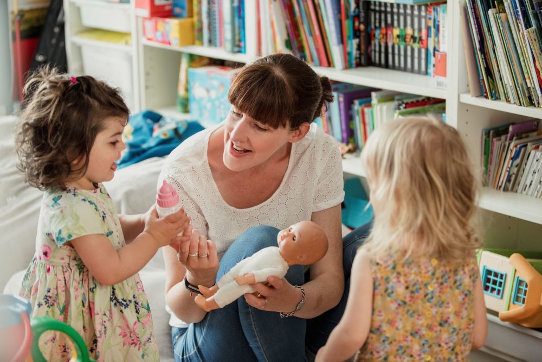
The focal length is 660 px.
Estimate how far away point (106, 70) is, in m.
3.141
